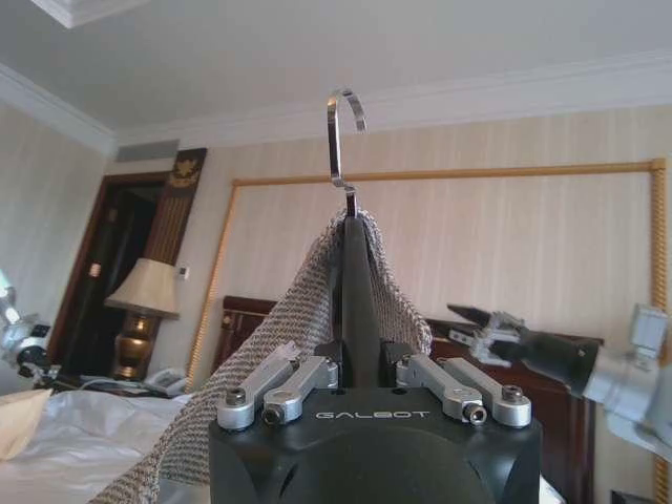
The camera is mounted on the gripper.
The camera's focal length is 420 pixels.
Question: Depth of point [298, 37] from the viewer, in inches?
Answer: 84.9 in

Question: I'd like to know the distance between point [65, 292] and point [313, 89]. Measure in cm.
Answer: 258.5 cm

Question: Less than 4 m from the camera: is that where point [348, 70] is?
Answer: yes

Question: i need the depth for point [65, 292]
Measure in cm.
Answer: 335.7 cm

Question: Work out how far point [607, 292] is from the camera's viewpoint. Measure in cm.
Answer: 172.8 cm

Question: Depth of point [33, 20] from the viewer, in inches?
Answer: 93.8 in

